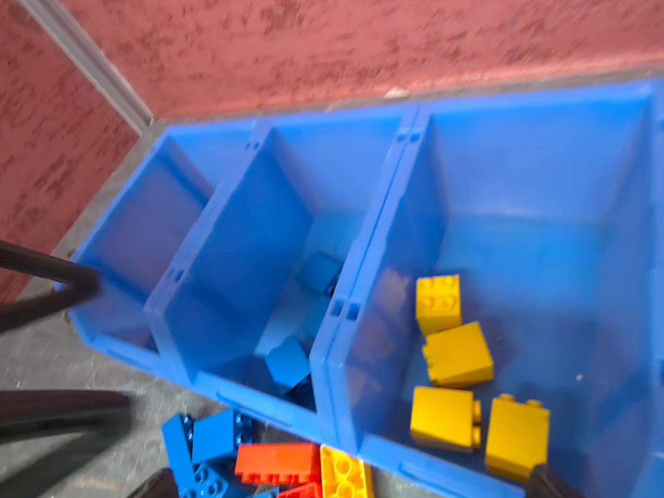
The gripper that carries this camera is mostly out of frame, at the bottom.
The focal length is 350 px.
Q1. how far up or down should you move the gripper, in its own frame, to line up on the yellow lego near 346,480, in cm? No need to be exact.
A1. down by 14 cm

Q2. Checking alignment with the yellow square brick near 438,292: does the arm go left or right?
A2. right

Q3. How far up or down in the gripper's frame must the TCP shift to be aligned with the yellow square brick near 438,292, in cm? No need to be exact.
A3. down by 3 cm

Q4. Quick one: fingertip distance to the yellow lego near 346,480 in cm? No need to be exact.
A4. 17 cm

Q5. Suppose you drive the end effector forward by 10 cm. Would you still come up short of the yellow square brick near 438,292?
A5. yes

